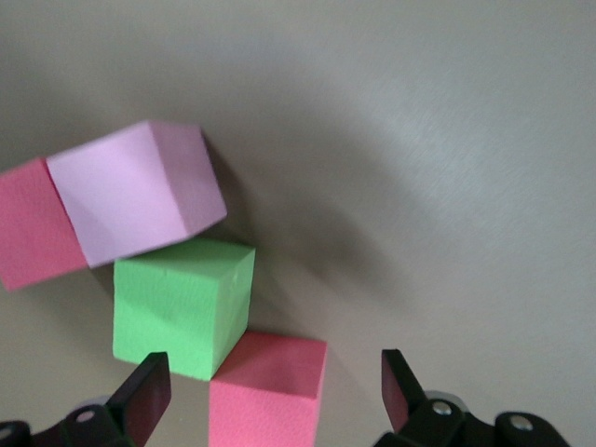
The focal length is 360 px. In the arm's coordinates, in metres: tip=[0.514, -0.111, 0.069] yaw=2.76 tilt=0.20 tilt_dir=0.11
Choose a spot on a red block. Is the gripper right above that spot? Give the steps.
Red block: pixel (40, 249)
Going straight down, the gripper lands at: (303, 291)
Gap right in the picture ≈ -0.137 m
Gap up in the picture ≈ 0.041 m
Picture right, in the arm's axes = (cos(yaw), sin(yaw)) = (cos(2.76), sin(2.76)) = (-0.928, 0.372)
Picture up, in the arm's axes = (-sin(yaw), cos(yaw)) = (-0.372, -0.928)
Move = gap right · picture right + gap up · picture up = -0.137 · (-0.928, 0.372) + 0.041 · (-0.372, -0.928) = (0.112, -0.089) m
Target = tip + move = (0.514, -0.111) + (0.112, -0.089) = (0.626, -0.200) m
Distance to move = √(0.112² + (-0.089)²) = 0.143 m
Lined up (within 0.02 m)? 0.143 ≥ 0.02, so no
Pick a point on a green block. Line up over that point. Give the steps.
Green block: pixel (182, 293)
Going straight down, the gripper lands at: (303, 291)
Gap right in the picture ≈ -0.053 m
Gap up in the picture ≈ 0.020 m
Picture right, in the arm's axes = (cos(yaw), sin(yaw)) = (cos(2.76), sin(2.76)) = (-0.928, 0.372)
Picture up, in the arm's axes = (-sin(yaw), cos(yaw)) = (-0.372, -0.928)
Move = gap right · picture right + gap up · picture up = -0.053 · (-0.928, 0.372) + 0.020 · (-0.372, -0.928) = (0.042, -0.038) m
Target = tip + move = (0.514, -0.111) + (0.042, -0.038) = (0.556, -0.149) m
Distance to move = √(0.042² + (-0.038)²) = 0.057 m
Lined up before the move (within 0.02 m)? 0.057 ≥ 0.02, so no
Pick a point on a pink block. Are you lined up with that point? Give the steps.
Pink block: pixel (265, 390)
Going straight down, the gripper lands at: (303, 291)
Gap right in the picture ≈ -0.011 m
Gap up in the picture ≈ -0.034 m
Picture right, in the arm's axes = (cos(yaw), sin(yaw)) = (cos(2.76), sin(2.76)) = (-0.928, 0.372)
Picture up, in the arm's axes = (-sin(yaw), cos(yaw)) = (-0.372, -0.928)
Move = gap right · picture right + gap up · picture up = -0.011 · (-0.928, 0.372) + (-0.034) · (-0.372, -0.928) = (0.023, 0.027) m
Target = tip + move = (0.514, -0.111) + (0.023, 0.027) = (0.537, -0.084) m
Distance to move = √(0.023² + 0.027²) = 0.035 m
Lined up (within 0.02 m)? 0.035 ≥ 0.02, so no
